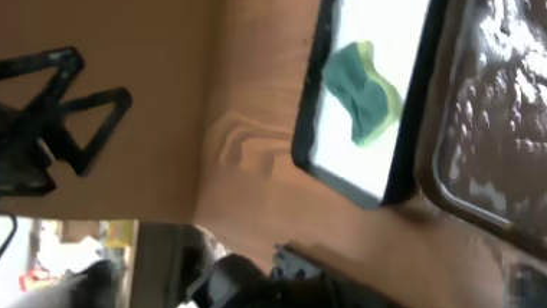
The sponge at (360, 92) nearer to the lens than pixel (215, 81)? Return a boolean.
true
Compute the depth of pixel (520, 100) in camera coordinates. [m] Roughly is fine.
It's roughly 0.35m from the lens.
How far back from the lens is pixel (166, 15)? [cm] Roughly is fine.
It's about 95cm away.
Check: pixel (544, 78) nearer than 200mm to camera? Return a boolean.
false
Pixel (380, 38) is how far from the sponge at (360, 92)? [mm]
Close to 65mm.
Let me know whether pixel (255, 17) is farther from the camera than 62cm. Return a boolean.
true
